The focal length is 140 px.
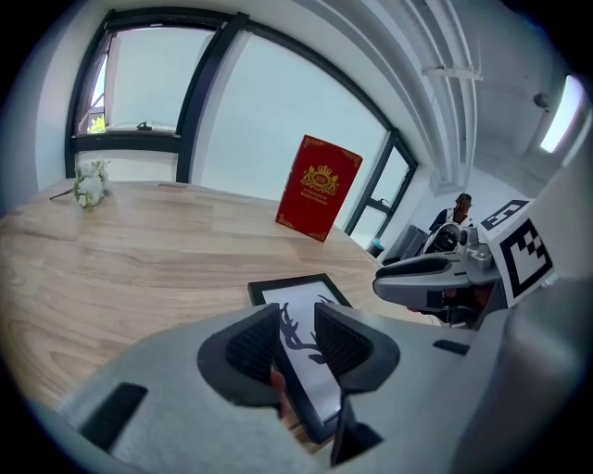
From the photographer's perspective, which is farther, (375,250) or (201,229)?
(375,250)

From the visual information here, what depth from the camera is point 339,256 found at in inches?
15.02

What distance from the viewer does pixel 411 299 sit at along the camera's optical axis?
0.342 ft

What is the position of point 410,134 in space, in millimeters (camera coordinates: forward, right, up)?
(1039, 1212, 1084)

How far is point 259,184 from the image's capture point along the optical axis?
96.9cm

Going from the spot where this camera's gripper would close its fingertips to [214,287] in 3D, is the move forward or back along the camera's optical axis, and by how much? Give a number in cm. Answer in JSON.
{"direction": "forward", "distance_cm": 6.4}

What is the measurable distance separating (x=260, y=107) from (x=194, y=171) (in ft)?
1.912

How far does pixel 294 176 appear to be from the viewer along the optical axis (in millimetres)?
375

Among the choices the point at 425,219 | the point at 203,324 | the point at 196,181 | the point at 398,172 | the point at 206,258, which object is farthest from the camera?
the point at 425,219

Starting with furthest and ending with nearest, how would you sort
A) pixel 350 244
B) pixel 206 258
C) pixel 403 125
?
pixel 403 125, pixel 350 244, pixel 206 258

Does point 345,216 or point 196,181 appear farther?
point 345,216

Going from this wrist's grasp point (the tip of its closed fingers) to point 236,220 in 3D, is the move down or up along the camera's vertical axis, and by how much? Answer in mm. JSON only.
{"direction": "up", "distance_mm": 95}

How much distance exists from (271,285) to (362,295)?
0.196 meters

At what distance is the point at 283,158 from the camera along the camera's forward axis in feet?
3.067

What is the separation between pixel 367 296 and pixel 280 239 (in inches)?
9.66

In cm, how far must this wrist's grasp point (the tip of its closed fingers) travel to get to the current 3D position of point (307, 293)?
11.1

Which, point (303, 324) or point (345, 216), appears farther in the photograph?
point (345, 216)

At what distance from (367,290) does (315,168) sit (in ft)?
1.102

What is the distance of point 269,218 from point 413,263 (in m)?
0.395

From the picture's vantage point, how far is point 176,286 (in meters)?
0.148

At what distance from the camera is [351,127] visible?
3.266 ft

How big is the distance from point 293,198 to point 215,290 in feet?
1.026

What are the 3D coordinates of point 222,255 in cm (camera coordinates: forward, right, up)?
(23.2, -13.2, -3.6)

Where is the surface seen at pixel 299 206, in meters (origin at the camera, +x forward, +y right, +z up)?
(0.405, 0.010, 0.086)

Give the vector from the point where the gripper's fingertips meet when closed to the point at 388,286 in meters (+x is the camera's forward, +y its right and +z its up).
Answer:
(0.015, 0.088, 0.001)

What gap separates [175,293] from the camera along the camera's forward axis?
140 mm

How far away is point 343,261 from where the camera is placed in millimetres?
367
